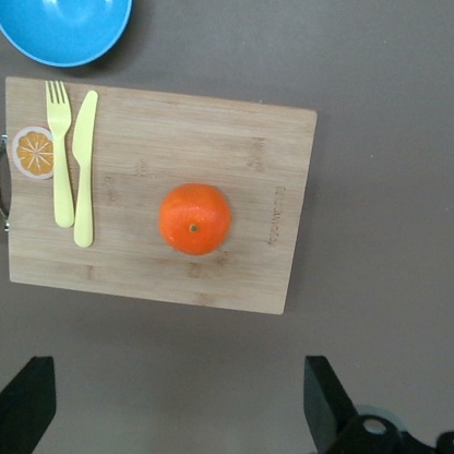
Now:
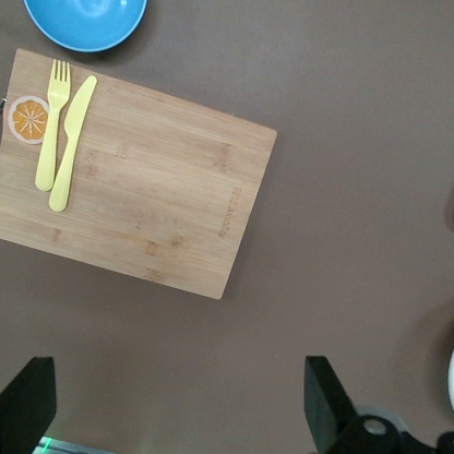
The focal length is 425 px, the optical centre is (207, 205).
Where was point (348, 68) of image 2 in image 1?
[394, 15]
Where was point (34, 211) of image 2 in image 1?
[61, 250]
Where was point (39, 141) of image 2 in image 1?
[50, 174]
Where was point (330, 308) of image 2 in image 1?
[414, 305]
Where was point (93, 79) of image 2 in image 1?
[93, 93]
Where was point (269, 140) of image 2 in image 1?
[308, 124]
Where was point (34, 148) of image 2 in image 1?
[46, 183]
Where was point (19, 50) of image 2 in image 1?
[7, 79]
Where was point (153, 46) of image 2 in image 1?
[153, 41]
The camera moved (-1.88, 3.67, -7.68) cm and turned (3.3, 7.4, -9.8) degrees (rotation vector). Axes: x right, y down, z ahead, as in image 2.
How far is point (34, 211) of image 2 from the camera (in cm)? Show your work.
Same point in image 1: (61, 250)
Lens distortion: small
With the camera's turn undone = (61, 250) rotated by (-3.3, -7.4, 9.8) degrees = (-13, 246)
Disparity in x = -13 - 34 = -47 px
Pixels from centre = -13 - 207 = -220 px
Depth = (focal length * move right - pixels from centre * move ahead) / disparity = (425 * (-1.88) - (-220) * (-7.68)) / (-47) = (-799 - 1689.6) / (-47) = -2488.6 / (-47) = 52.9 cm
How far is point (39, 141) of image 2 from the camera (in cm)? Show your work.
Same point in image 1: (50, 174)
Lens distortion: small
With the camera's turn undone = (50, 174) rotated by (-3.3, -7.4, 9.8) degrees = (-9, 165)
Disparity in x = -9 - 39 = -48 px
Pixels from centre = -9 - 207 = -216 px
Depth = (focal length * move right - pixels from centre * move ahead) / disparity = (425 * (-1.88) - (-216) * (-7.68)) / (-48) = (-799 - 1658.88) / (-48) = -2457.88 / (-48) = 51.2 cm
